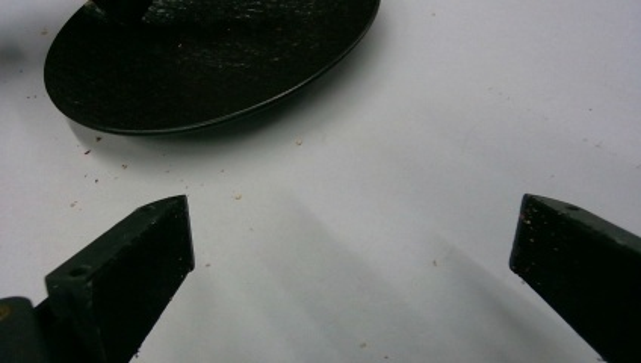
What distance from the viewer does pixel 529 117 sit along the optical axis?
0.489 ft

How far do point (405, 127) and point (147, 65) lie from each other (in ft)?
0.52

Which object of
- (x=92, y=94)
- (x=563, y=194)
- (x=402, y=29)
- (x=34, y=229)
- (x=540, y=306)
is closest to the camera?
(x=540, y=306)

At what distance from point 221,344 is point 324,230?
2.16 inches

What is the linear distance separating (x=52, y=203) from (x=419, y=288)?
17.6cm

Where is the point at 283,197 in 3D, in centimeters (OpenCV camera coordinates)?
(-1.6, 0.7, 14.4)

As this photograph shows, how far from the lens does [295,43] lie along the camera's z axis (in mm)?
187

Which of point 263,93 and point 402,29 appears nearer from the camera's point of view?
point 263,93

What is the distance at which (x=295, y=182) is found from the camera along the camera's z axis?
0.483ft

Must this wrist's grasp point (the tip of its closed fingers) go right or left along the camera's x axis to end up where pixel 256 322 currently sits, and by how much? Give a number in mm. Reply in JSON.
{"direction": "left", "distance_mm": 31}

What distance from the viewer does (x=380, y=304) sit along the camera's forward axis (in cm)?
11.3

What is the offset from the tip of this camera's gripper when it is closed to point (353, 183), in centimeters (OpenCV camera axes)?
(0.6, -0.8, 3.0)

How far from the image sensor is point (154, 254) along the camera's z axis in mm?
73

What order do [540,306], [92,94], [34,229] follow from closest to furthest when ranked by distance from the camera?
[540,306] < [34,229] < [92,94]

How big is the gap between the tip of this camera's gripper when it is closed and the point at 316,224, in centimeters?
2.6

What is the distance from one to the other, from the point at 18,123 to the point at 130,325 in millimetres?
213

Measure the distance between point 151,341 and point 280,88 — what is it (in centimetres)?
11.6

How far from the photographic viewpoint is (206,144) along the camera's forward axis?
6.64 inches

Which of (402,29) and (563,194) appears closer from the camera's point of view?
(563,194)

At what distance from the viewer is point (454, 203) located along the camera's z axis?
13.1 cm

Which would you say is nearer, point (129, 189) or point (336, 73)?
point (129, 189)

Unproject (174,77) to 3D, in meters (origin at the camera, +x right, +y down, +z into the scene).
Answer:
(-0.083, -0.060, 0.188)

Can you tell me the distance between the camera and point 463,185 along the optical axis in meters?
0.14

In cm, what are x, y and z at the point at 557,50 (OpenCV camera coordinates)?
(12.5, -6.9, 17.1)

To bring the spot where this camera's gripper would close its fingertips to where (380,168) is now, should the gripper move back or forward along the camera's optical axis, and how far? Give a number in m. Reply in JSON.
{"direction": "forward", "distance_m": 0.033}

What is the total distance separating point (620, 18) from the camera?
0.18 meters

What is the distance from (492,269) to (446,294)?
0.02 metres
